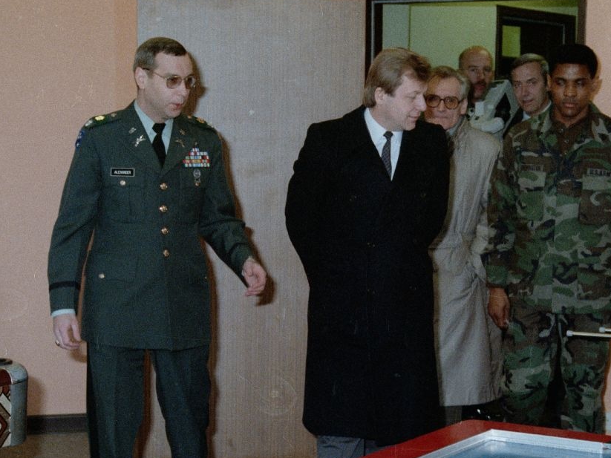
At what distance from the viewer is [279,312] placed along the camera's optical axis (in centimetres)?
424

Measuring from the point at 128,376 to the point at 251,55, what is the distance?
1.68 m

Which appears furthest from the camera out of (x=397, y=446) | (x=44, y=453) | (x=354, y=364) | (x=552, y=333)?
(x=44, y=453)

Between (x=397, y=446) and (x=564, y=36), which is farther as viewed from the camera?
(x=564, y=36)

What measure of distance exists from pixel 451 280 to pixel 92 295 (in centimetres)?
123

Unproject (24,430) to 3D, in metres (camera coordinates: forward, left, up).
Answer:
(2.21, 0.57, -0.41)

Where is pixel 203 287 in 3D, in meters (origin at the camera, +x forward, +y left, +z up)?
(3.01, 0.28, -0.16)

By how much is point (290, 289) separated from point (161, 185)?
1432 millimetres

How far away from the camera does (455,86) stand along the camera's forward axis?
3594mm

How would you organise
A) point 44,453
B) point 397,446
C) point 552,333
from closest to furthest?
point 397,446
point 552,333
point 44,453

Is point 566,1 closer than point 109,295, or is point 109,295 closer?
point 109,295

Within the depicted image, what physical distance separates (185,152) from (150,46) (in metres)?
0.29

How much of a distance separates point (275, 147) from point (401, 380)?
1.66 m

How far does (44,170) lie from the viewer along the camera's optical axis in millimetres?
4375

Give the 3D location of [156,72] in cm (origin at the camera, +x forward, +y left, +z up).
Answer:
(298, 40, 42)

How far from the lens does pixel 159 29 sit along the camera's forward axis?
4.14 m

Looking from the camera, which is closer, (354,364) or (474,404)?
(354,364)

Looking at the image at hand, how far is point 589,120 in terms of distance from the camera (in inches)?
135

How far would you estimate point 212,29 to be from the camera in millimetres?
4171

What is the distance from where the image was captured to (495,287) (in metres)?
3.53

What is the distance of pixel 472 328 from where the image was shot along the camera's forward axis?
3.56 m

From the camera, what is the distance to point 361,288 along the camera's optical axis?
2752 mm

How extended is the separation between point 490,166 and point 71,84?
1.79 m
